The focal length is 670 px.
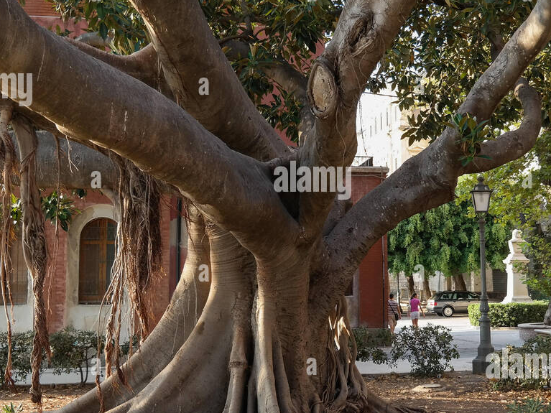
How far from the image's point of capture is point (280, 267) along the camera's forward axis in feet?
21.5

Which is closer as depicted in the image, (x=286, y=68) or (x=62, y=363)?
(x=286, y=68)

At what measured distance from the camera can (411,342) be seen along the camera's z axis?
12782 mm

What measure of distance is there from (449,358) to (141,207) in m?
8.40

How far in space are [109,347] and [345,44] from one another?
3159 millimetres

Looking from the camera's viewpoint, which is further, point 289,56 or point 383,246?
point 383,246

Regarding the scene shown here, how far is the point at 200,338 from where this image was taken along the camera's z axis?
718 centimetres

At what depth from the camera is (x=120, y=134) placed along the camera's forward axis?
4.09 meters

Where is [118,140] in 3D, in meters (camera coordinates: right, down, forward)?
(-0.94, -0.40, 4.11)

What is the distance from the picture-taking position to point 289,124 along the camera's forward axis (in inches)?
366

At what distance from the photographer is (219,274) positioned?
7.41m

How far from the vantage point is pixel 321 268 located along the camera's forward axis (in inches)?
288

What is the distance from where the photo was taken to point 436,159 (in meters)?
6.65

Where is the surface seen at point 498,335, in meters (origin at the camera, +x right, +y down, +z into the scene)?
(7.66, 4.41, 22.51)

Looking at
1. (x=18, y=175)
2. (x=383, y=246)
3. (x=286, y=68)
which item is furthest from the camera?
(x=383, y=246)

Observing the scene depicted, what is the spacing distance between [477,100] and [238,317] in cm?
337

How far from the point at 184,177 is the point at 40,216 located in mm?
1334

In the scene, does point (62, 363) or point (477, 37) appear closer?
point (477, 37)

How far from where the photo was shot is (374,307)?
62.2 ft

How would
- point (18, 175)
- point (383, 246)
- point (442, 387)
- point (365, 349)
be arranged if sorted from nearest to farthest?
point (18, 175), point (442, 387), point (365, 349), point (383, 246)

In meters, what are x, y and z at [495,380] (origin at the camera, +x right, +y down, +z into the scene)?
(3.52, 2.79, 10.52)

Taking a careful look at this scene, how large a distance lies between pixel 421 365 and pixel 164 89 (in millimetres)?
8192

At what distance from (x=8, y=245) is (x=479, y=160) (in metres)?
4.85
